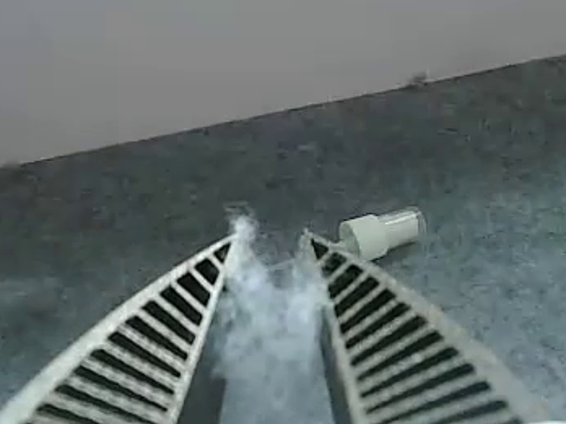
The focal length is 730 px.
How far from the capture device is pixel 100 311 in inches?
14.44

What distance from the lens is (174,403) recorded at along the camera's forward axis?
0.311 ft

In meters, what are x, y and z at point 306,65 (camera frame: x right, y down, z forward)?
(0.015, -0.093, 0.462)

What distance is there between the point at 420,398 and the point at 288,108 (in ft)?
1.31

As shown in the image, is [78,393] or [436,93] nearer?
[78,393]

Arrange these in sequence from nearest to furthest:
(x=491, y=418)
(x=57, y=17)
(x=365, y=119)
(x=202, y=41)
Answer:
(x=491, y=418) → (x=57, y=17) → (x=202, y=41) → (x=365, y=119)

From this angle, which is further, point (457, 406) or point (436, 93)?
point (436, 93)

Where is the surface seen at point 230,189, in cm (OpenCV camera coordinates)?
(-3.1, -1.3, 42.5)

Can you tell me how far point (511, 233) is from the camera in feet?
1.28

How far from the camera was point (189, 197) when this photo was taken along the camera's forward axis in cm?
42.3

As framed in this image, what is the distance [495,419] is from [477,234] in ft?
1.03

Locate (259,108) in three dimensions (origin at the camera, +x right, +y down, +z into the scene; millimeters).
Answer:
(-15, -68, 474)

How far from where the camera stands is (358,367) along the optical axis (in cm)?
10.0

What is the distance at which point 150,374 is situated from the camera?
0.10m

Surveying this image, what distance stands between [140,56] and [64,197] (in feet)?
0.31

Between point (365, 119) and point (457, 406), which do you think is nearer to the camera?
point (457, 406)

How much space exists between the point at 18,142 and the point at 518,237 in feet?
0.96

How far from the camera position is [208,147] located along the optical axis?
45.5cm

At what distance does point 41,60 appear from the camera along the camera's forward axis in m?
0.41

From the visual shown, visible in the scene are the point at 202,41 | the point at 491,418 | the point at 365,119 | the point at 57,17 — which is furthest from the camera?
the point at 365,119

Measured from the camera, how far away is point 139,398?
97 millimetres

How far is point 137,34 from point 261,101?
0.09 meters

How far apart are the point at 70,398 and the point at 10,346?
28.0cm
